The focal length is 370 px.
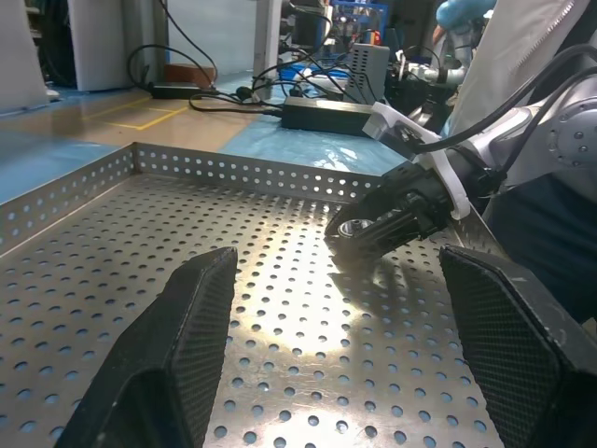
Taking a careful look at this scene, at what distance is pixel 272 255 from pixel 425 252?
5.77 inches

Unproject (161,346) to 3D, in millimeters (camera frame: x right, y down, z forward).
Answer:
(-24, 21, 63)

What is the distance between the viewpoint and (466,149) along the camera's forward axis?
0.297 m

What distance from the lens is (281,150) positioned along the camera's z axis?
600mm

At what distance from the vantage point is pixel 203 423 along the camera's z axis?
73 millimetres

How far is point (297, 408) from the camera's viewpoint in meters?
0.191

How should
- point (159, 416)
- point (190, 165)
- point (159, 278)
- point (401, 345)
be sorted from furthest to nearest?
point (190, 165) > point (159, 278) > point (401, 345) > point (159, 416)

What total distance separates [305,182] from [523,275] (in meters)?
0.367

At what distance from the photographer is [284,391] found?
7.86 inches

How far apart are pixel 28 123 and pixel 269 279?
551 millimetres

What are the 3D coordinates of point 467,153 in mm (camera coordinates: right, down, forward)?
(138, -59, 295)

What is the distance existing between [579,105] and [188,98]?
803 mm

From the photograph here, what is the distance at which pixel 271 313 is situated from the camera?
256 millimetres

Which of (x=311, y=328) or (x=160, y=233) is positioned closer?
(x=311, y=328)

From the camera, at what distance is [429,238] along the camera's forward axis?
14.80 inches

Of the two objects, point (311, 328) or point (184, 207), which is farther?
point (184, 207)

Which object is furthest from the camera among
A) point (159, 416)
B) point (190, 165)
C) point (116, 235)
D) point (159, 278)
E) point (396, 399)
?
point (190, 165)

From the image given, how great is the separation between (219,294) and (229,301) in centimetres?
1.1

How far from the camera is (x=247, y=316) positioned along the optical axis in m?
0.249

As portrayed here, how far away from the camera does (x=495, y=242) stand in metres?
0.320

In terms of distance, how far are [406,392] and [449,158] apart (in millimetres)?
190

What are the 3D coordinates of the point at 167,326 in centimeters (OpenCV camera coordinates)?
(-2.4, 1.8, 6.7)

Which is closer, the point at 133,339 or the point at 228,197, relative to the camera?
the point at 133,339
